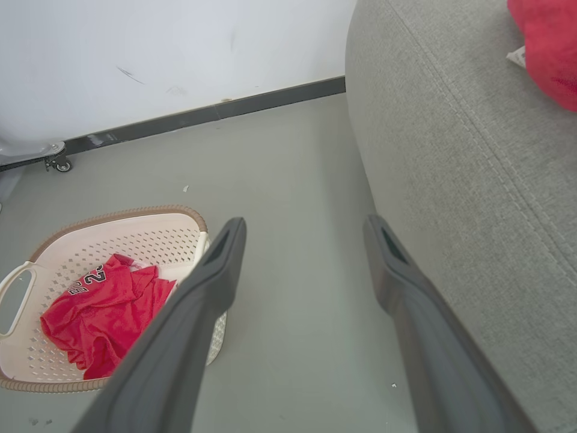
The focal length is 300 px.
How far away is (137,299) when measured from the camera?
0.482 metres

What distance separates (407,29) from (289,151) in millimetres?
410

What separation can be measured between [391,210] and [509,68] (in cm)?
14.8

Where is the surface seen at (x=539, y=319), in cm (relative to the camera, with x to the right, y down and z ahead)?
(12.0, 4.9, 13.9)

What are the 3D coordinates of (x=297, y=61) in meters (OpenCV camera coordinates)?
(0.020, -0.350, 0.668)

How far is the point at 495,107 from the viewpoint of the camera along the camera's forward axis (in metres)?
0.178

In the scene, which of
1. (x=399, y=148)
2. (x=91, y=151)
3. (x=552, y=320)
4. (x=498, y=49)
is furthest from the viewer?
(x=91, y=151)

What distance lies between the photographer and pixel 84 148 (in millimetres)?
816

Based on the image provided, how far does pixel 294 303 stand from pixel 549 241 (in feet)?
1.215

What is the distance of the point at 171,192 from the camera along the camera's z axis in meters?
0.661

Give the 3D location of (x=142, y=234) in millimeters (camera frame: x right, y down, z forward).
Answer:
(-232, 28, 469)

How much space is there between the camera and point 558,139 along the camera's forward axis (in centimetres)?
15.0

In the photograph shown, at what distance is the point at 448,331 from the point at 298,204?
0.510 m

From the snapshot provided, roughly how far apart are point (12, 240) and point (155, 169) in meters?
0.375

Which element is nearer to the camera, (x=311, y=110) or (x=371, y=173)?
(x=371, y=173)

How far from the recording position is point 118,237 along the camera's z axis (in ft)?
1.554

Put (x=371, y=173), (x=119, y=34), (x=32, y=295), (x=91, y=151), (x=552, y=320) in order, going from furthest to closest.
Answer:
(x=91, y=151) → (x=119, y=34) → (x=32, y=295) → (x=371, y=173) → (x=552, y=320)

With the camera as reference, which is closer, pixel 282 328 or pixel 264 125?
pixel 282 328

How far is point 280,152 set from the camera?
66.4cm

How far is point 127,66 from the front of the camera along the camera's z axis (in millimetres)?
646

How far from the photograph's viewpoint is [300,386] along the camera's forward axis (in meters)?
0.403

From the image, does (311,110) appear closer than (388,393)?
No

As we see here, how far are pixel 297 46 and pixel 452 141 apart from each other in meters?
0.555
